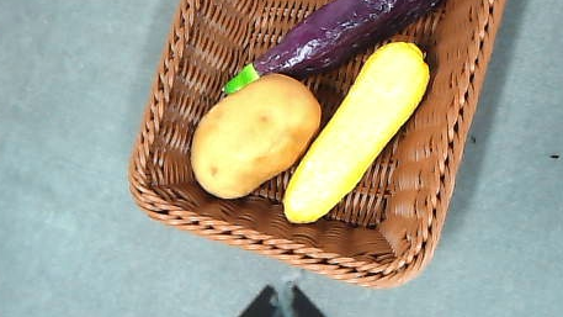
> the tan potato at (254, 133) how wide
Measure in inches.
Approximately 2.4 inches.
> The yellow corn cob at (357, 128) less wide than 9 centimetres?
Yes.
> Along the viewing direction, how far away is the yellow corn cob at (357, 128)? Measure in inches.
Approximately 13.6 inches.
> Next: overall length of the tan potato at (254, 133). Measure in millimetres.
Approximately 91 millimetres.
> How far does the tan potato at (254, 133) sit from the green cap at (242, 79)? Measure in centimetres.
Approximately 5.8 centimetres.
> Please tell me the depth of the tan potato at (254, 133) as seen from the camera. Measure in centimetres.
Approximately 33.8 centimetres.
